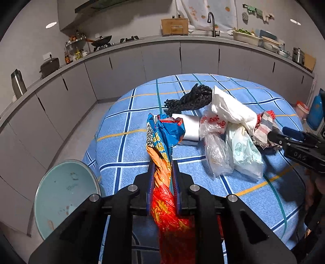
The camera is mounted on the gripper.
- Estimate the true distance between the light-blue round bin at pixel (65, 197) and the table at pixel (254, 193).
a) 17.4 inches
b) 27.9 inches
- a)
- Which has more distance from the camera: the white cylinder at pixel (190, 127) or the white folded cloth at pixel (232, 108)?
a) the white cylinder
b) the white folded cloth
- a)
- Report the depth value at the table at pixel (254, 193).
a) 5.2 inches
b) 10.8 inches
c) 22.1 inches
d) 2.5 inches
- a)
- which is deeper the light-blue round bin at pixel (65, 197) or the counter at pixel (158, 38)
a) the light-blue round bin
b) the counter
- b)
